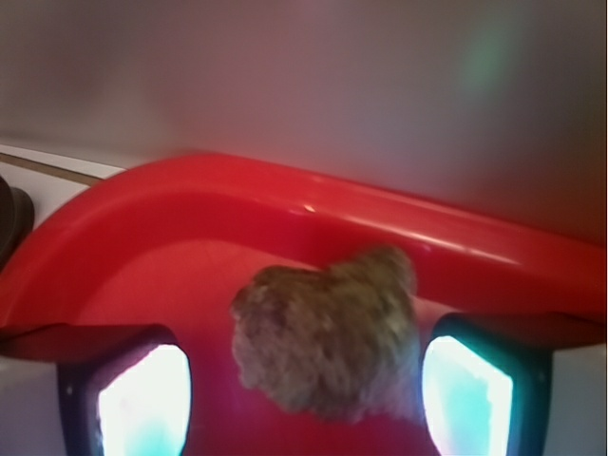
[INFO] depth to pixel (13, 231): 10 cm
